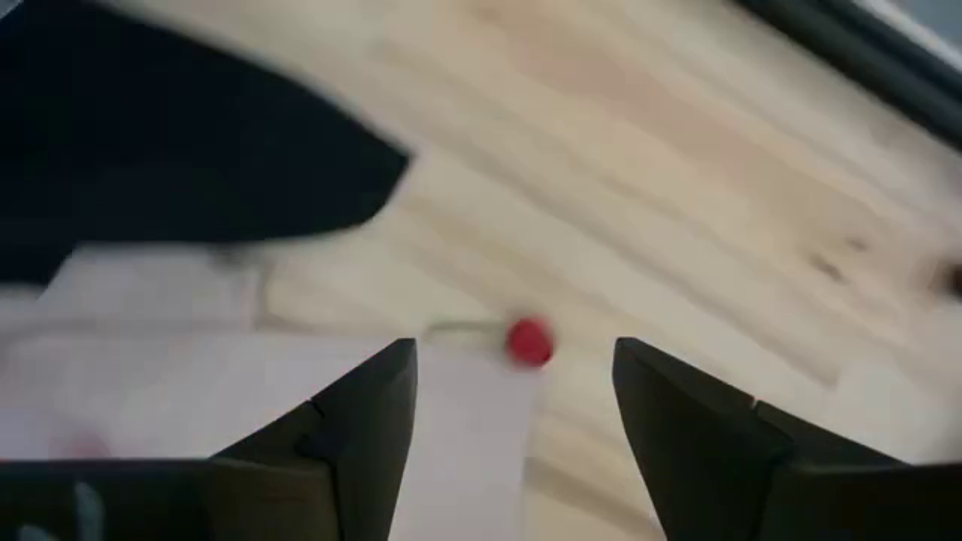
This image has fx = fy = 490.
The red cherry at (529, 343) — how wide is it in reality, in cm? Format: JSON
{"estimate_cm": 2.4}

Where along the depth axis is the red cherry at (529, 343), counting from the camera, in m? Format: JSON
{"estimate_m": 0.248}

